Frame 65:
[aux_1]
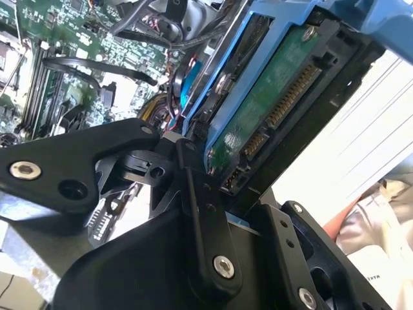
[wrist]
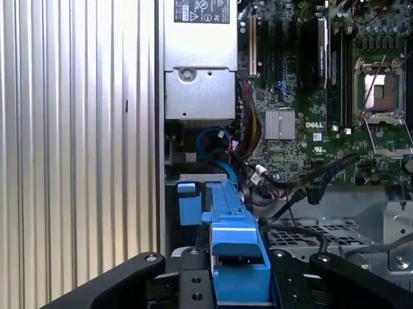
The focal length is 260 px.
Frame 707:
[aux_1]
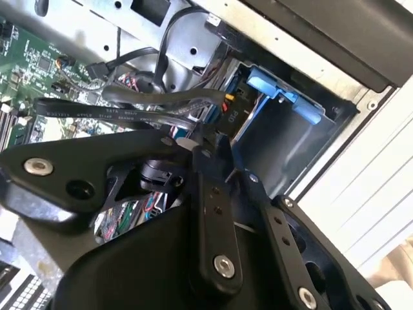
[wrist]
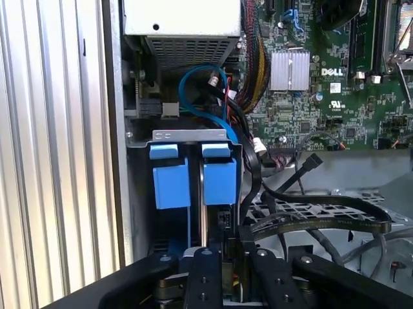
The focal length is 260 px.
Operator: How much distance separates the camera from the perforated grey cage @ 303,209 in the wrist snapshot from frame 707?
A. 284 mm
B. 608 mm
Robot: A
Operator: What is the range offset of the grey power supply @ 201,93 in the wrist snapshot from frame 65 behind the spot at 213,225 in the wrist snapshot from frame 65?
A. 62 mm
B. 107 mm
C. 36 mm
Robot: B
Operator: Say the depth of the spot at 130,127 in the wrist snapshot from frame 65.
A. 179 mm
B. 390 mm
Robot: B
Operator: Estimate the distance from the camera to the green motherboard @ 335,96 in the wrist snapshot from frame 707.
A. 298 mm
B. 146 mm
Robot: A
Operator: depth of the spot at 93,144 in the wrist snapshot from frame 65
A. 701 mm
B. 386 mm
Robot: B
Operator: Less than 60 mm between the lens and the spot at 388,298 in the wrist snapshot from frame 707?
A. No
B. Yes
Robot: A
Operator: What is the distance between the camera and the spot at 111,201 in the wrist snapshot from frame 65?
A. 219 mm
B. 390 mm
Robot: B
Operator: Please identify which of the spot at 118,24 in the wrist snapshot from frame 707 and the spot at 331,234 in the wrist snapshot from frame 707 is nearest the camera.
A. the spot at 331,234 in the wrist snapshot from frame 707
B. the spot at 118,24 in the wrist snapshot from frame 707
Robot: B
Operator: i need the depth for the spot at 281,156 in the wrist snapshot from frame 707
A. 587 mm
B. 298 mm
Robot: B
